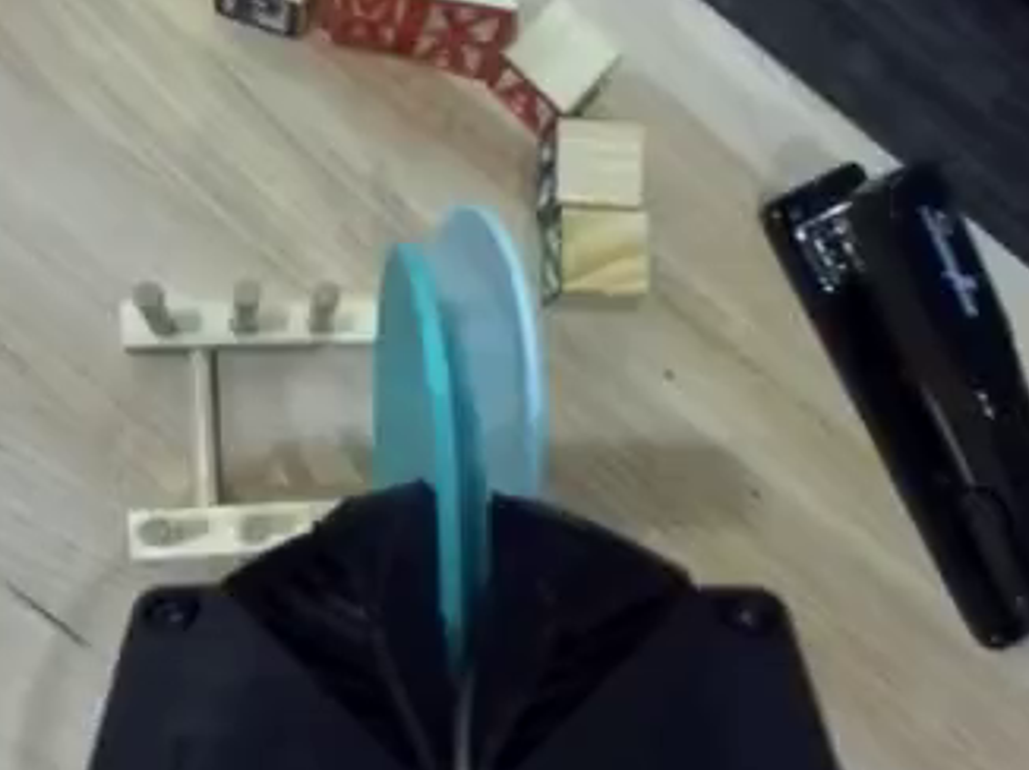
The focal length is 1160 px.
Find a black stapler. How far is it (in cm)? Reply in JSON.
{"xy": [872, 241], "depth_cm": 38.7}
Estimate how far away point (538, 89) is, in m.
0.386
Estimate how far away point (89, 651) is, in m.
0.376
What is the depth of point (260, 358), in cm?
39.2
